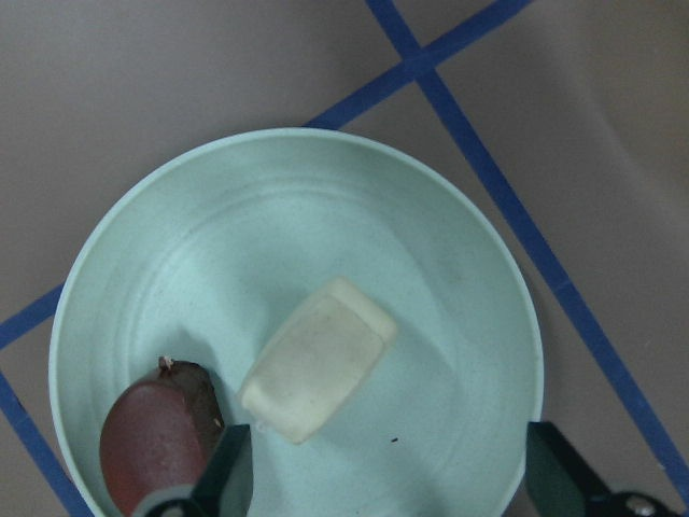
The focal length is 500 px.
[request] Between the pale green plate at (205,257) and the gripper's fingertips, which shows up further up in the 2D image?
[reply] the pale green plate at (205,257)
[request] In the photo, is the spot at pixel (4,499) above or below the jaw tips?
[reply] below
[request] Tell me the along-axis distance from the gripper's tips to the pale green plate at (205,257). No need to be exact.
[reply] 0.07 metres
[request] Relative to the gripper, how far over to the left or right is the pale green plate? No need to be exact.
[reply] left 0.08 metres
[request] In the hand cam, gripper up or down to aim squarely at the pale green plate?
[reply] up
